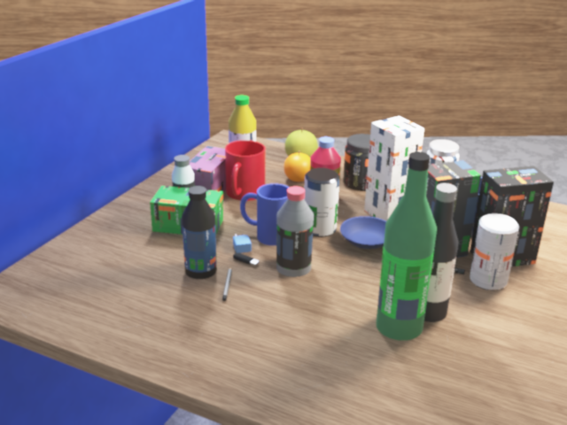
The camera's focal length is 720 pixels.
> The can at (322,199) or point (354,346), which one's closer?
point (354,346)
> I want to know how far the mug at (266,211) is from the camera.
1.33 metres
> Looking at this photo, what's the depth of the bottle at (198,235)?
1.22 metres
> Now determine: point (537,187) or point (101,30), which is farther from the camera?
point (101,30)
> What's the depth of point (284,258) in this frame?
1.26 metres
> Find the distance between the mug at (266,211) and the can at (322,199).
0.11 metres
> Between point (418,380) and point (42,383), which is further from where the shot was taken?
point (42,383)
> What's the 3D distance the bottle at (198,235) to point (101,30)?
0.51 metres
